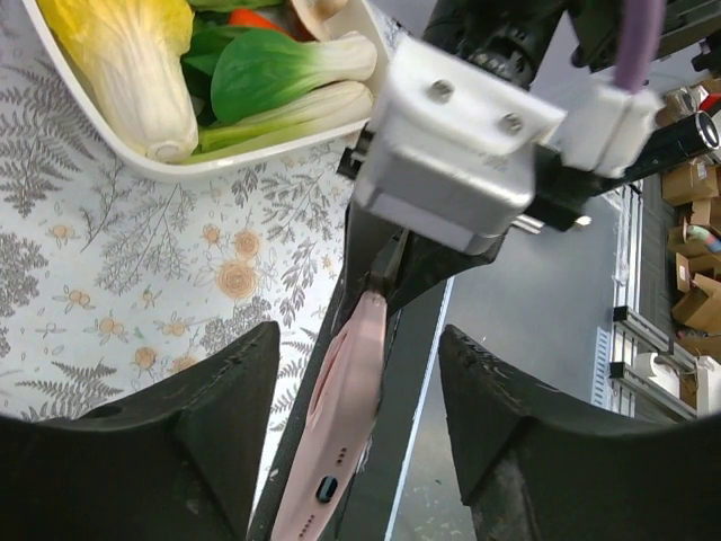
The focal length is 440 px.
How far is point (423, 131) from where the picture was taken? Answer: 10.3 cm
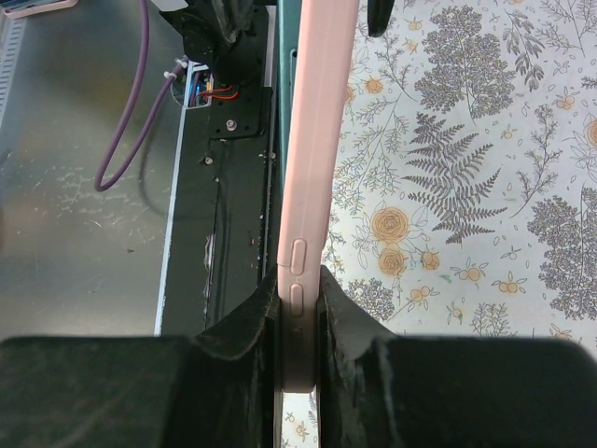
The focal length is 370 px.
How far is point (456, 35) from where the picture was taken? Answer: 43.3 cm
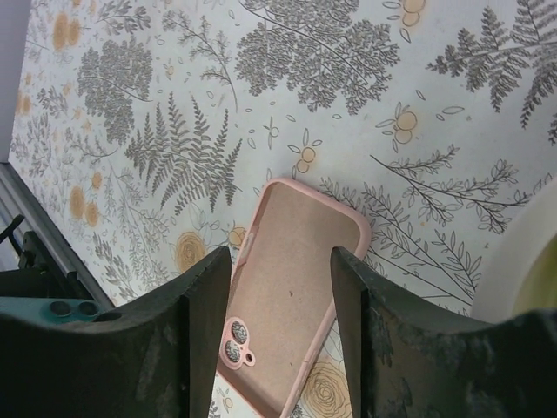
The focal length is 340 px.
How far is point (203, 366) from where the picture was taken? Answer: 10.4 cm
